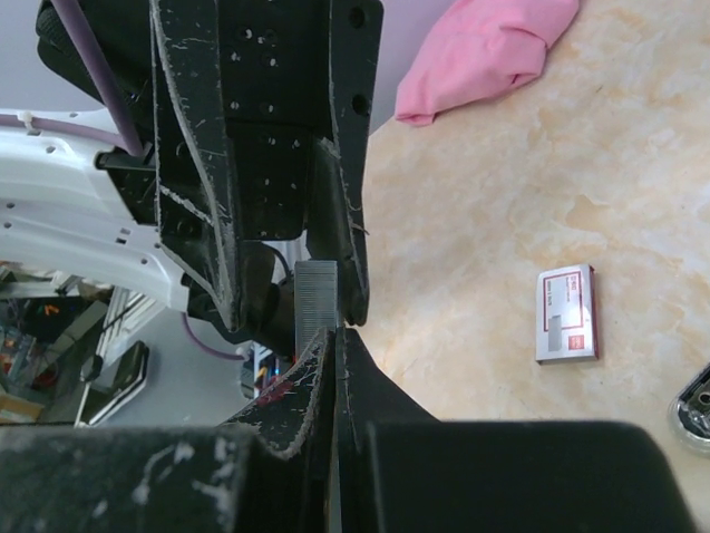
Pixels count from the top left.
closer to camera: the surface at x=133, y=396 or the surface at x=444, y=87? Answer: The surface at x=444, y=87 is closest.
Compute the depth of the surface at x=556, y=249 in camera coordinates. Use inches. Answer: Roughly 15 inches from the viewpoint.
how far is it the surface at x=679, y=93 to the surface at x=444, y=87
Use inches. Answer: About 9 inches, straight-line.
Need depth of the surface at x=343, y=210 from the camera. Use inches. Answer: Around 6 inches.
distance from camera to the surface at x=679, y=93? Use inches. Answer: Its depth is about 15 inches.
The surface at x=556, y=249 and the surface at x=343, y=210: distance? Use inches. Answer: Close to 11 inches.
